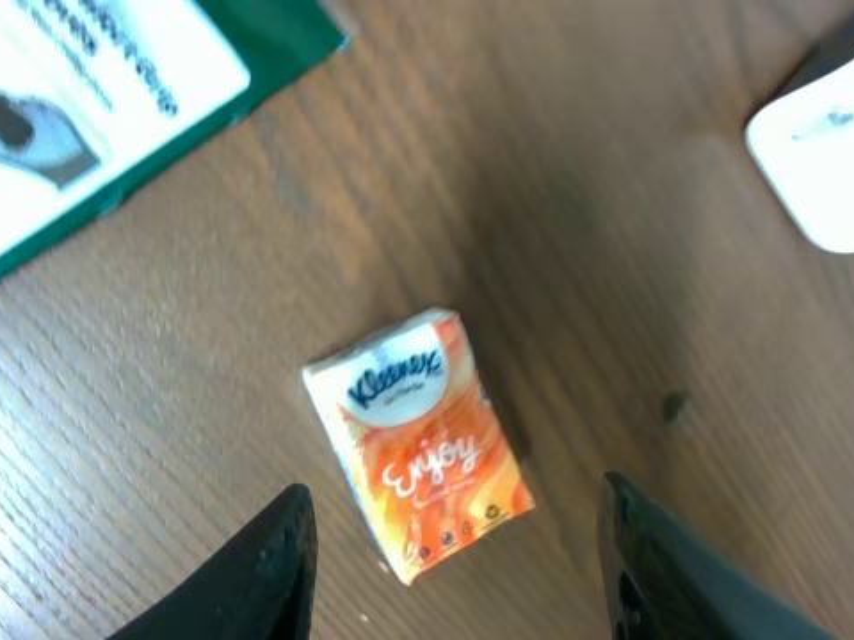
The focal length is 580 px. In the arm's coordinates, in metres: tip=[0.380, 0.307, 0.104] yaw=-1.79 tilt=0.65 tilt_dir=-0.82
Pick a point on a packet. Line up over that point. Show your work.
Packet: pixel (401, 400)
Spot straight below the gripper: (317, 448)
Offset right in the image ≈ 0.020 m
Offset up in the image ≈ 0.017 m
Image right, in the arm's axes = (cos(yaw), sin(yaw)) = (cos(-1.79), sin(-1.79)) = (-0.217, -0.976)
Image up, in the arm's axes = (-sin(yaw), cos(yaw)) = (0.976, -0.217)
Move = offset right * image right + offset up * image up = 0.020 * (-0.217, -0.976) + 0.017 * (0.976, -0.217) = (0.012, -0.023) m
New position = tip + move = (0.380, 0.307) + (0.012, -0.023) = (0.392, 0.284) m
Length of the move = sqrt(0.012^2 + (-0.023)^2) = 0.026 m
Lined up already (within 0.02 m)? 0.026 >= 0.02, so no
